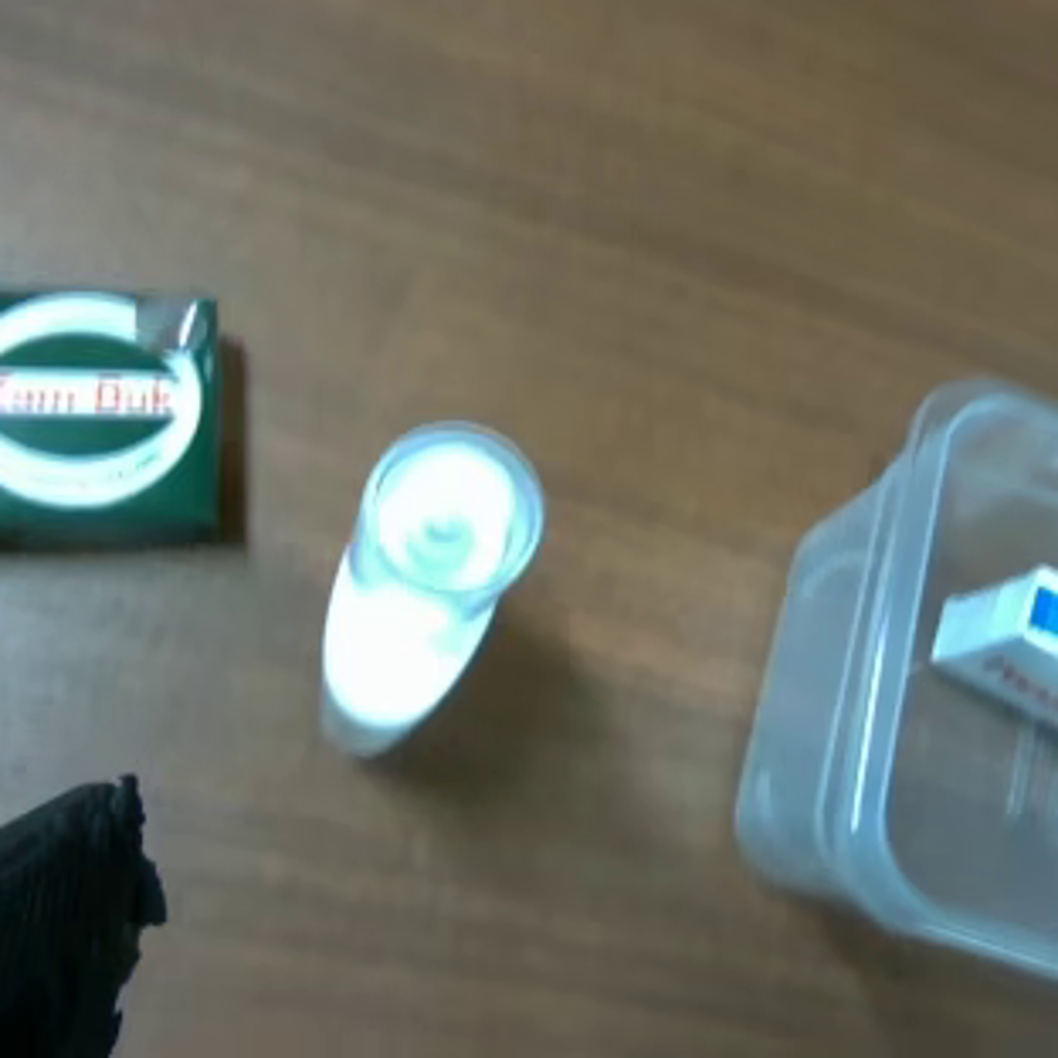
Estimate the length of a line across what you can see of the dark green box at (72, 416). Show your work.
True size ≈ 6.3 cm
Edge pixels: (72, 293), (72, 540)
Size in the image = 540 − 293 = 247 px
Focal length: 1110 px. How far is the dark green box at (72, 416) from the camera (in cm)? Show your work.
Depth = focal length × true size / size in the image = 1110 × 6.3 / 247 = 28.3 cm
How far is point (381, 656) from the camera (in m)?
0.202
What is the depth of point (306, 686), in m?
0.292
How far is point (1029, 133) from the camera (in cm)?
44.6
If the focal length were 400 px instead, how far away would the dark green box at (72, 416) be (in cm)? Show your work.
Depth = focal length × true size / size in the image = 400 × 6.3 / 247 = 10.2 cm
